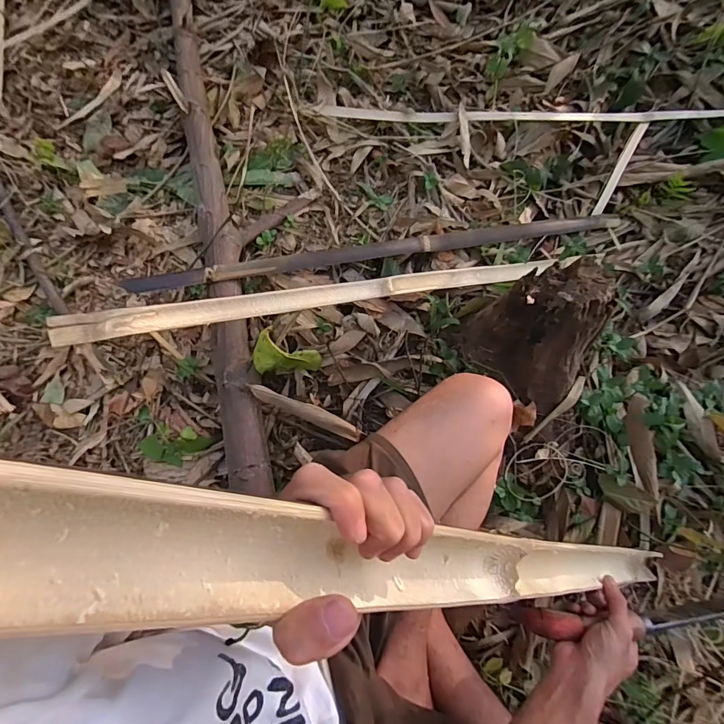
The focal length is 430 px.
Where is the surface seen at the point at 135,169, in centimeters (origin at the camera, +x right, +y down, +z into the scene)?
(-49.9, -42.4, 94.3)

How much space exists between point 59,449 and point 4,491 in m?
0.705

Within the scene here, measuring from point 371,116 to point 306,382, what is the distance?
649 mm

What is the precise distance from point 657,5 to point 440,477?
141.0 centimetres

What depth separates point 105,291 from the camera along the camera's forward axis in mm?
830

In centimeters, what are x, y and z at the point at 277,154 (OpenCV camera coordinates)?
(-18.4, -45.2, 93.3)

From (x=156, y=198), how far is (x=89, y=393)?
17.33 inches

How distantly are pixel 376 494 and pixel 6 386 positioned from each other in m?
0.820

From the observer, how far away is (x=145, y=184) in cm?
92.9

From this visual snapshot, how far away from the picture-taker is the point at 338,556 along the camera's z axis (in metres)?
0.244

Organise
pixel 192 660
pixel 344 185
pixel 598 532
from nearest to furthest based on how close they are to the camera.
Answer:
pixel 192 660 < pixel 598 532 < pixel 344 185

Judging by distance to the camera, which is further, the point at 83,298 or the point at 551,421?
the point at 83,298

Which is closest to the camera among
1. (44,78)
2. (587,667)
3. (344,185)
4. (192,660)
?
(192,660)

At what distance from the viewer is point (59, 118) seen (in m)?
0.977

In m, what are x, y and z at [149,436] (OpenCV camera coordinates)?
(-0.359, 0.125, 0.722)

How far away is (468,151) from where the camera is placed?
0.971 m

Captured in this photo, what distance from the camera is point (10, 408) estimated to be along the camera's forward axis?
726 millimetres

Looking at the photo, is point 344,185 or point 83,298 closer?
point 83,298

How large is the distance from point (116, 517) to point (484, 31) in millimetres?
1436

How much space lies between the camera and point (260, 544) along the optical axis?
0.687ft

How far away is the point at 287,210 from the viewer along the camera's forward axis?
87.7cm

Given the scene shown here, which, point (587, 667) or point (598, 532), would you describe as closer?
point (587, 667)

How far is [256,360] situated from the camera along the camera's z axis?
668 mm
